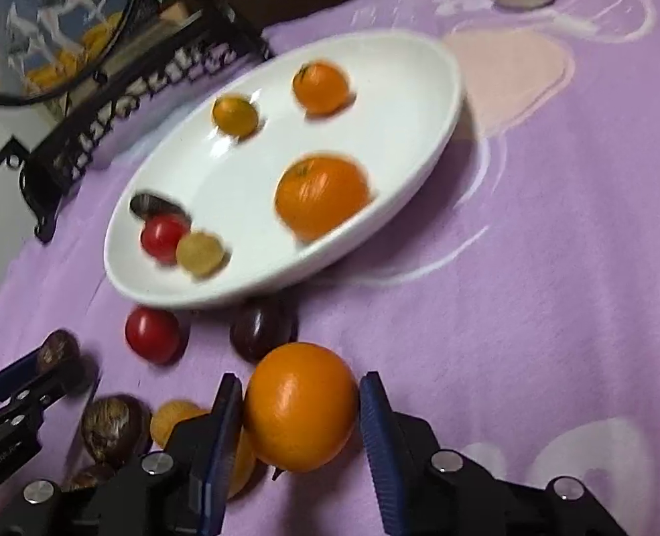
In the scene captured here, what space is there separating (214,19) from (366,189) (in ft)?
1.26

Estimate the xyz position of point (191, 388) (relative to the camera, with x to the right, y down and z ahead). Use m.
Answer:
(-0.068, 0.059, 0.189)

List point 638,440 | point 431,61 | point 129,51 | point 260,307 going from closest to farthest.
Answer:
point 638,440
point 260,307
point 431,61
point 129,51

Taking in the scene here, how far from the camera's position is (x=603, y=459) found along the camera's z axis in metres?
0.09

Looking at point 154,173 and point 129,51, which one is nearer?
point 154,173

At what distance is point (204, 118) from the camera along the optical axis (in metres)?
0.34

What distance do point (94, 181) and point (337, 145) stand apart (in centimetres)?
39.2

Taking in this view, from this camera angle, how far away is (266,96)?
0.33 m

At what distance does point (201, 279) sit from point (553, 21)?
0.33m

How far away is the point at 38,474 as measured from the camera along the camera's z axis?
0.20 m

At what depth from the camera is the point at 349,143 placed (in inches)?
9.74

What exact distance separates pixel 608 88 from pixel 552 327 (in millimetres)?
158

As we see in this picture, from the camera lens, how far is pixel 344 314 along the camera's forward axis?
0.578 feet

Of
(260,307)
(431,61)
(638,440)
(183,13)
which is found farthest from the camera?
(183,13)

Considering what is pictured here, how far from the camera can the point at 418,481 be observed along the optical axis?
0.07 metres

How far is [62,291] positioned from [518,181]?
1.210ft

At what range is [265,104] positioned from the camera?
1.076 ft

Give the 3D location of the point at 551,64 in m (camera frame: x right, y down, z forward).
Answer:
(0.145, -0.132, 0.217)

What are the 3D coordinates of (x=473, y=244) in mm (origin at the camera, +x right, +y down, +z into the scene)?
(61, -10, 169)

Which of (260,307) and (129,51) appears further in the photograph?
(129,51)

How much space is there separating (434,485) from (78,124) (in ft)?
1.84

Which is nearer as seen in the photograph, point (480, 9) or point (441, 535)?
point (441, 535)

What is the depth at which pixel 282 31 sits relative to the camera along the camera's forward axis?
0.49 metres
